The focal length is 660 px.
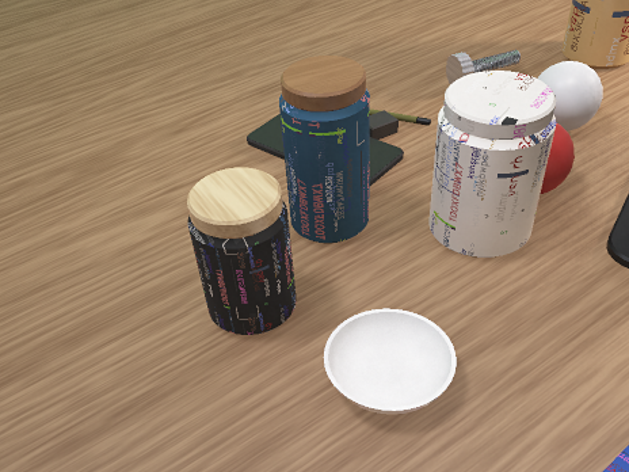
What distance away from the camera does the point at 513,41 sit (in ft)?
2.80

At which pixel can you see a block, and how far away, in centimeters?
(382, 125), 68.8 centimeters

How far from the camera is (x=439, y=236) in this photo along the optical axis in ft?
1.82

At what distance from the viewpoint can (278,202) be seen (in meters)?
0.44

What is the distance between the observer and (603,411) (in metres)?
0.43

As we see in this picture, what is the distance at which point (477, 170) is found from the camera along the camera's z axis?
1.616 ft

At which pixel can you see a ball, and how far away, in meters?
(574,92), 0.642 meters

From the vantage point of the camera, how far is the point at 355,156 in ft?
1.71

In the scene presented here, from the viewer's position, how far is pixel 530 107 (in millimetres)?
480

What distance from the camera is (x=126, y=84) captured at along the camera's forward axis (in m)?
0.83
